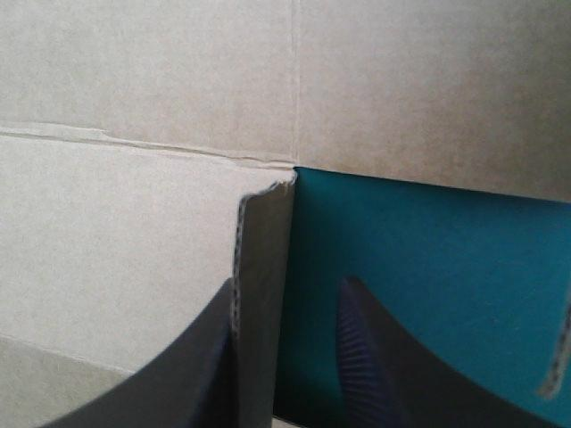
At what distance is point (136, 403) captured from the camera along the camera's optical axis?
65 millimetres

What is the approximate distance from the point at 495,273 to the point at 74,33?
0.633ft

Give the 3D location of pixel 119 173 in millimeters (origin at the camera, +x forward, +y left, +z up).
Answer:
(201, 75, 9)

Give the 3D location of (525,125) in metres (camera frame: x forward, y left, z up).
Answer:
(0.143, -0.077, 0.022)

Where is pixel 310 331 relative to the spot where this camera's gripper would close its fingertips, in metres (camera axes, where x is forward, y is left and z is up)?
(0.068, -0.010, -0.027)

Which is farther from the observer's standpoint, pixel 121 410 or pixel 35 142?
pixel 35 142

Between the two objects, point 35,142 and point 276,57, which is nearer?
point 276,57

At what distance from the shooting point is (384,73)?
5.99 inches

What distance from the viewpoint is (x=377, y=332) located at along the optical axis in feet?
0.29

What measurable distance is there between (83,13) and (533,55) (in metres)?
0.17

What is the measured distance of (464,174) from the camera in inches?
6.04

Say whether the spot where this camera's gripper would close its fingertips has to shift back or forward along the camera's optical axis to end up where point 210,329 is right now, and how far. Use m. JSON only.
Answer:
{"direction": "back", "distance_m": 0.033}

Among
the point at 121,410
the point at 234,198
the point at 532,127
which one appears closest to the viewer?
the point at 121,410

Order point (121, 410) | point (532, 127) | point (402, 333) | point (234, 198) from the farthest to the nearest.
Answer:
point (234, 198)
point (532, 127)
point (402, 333)
point (121, 410)

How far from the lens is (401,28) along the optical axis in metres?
0.15

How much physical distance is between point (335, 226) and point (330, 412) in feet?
0.28

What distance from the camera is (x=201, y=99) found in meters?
0.18

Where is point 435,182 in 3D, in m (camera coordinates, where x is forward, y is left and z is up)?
(0.157, -0.054, 0.004)

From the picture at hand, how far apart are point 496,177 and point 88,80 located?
168mm

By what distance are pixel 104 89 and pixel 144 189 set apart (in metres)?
0.05

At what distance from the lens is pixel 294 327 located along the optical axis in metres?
0.19

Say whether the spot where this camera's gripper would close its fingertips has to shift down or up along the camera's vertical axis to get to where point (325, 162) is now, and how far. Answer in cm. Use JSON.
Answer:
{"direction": "up", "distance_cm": 4.4}

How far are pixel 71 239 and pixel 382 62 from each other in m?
0.17

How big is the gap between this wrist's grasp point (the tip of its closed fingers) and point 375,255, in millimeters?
61

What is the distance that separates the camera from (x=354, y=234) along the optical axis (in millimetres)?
173

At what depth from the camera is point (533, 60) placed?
5.39 inches
